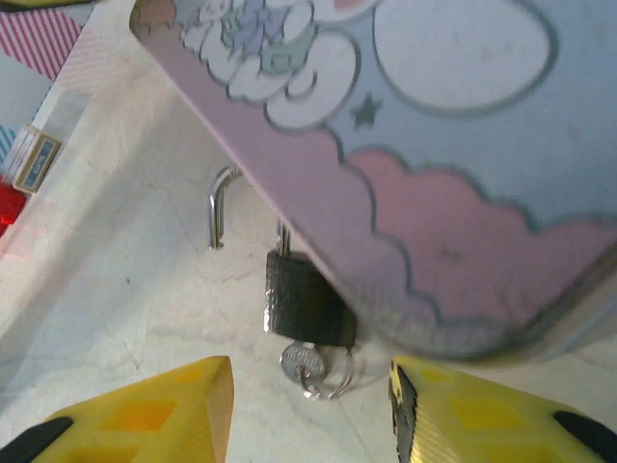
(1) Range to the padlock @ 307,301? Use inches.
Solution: ~4.8 inches.
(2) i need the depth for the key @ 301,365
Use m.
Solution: ~0.136 meters.
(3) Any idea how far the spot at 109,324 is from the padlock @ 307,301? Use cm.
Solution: ~15.9 centimeters.
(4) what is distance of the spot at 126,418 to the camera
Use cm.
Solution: ~7.1 centimeters.
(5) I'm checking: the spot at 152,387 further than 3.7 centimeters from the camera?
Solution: Yes.
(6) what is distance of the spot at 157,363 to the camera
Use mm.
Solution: ~188 millimeters.
